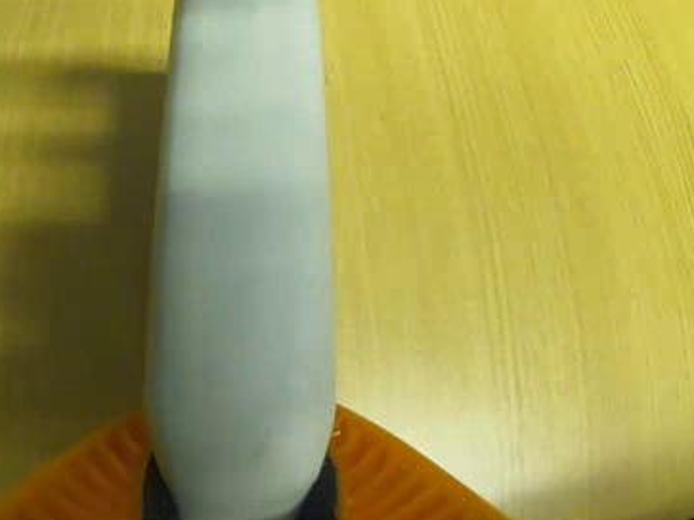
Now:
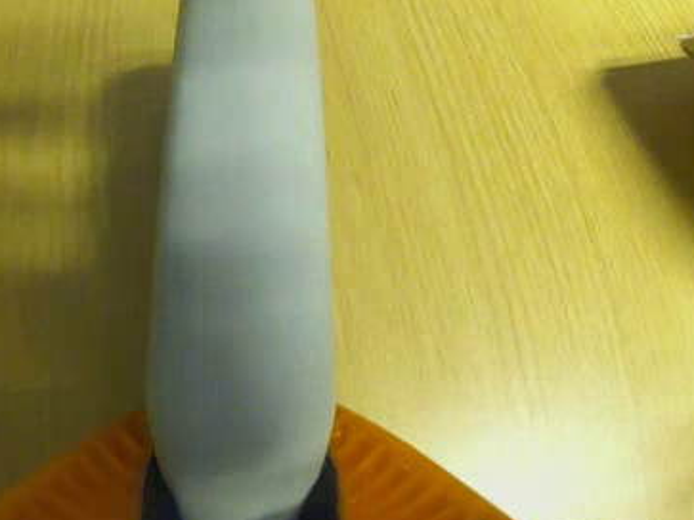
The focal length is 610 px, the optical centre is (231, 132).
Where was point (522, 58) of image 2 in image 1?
[514, 57]
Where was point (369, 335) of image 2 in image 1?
[378, 250]
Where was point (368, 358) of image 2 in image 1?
[376, 268]
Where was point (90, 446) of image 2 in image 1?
on the gripper
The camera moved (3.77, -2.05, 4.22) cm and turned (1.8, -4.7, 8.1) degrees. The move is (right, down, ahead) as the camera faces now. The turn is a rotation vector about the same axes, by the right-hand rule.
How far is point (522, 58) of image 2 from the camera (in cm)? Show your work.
Match in image 1: (514, 57)
Lens distortion: too large to triangulate
Depth: about 21.6 cm
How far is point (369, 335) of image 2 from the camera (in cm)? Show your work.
Match in image 1: (378, 250)
Lens distortion: too large to triangulate
Depth: about 16.4 cm
